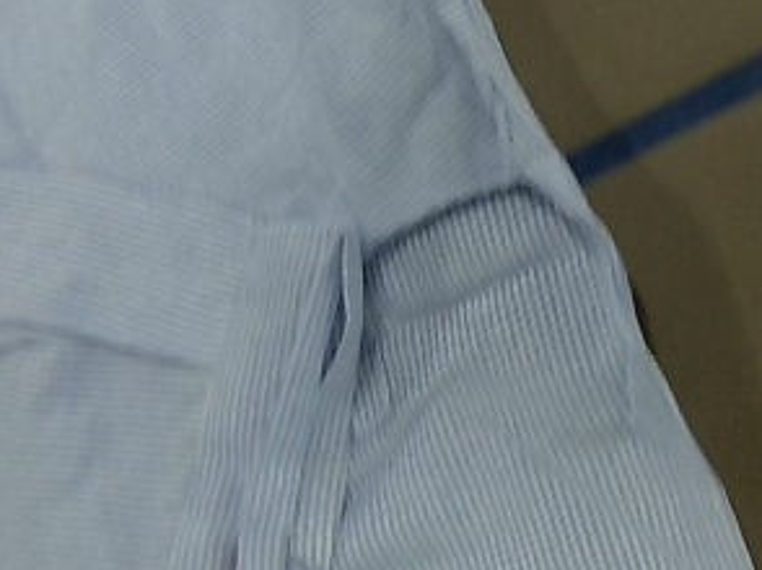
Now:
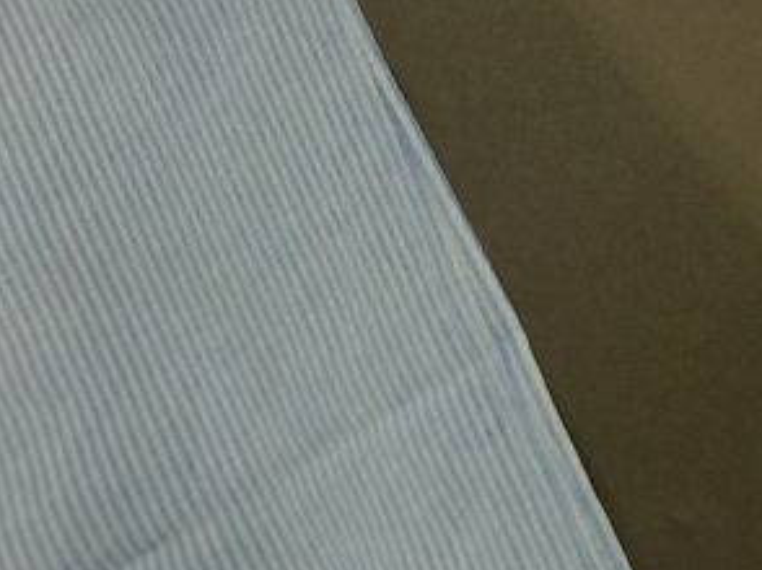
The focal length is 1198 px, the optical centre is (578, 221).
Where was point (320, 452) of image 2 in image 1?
out of view
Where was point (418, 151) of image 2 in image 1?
out of view
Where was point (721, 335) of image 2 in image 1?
out of view
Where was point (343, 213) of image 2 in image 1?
out of view
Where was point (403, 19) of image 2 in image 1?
out of view
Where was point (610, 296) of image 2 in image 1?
out of view
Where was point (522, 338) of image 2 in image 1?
out of view
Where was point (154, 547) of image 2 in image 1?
out of view
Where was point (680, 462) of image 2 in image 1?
out of view
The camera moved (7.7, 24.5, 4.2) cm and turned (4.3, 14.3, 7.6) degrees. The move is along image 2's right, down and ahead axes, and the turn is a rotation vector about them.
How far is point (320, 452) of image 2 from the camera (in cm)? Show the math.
Match in image 1: out of view, so can't triangulate
Depth by eye ≈ 21.1 cm
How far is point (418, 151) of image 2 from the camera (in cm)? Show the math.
Match in image 1: out of view, so can't triangulate
Depth by eye ≈ 21.9 cm
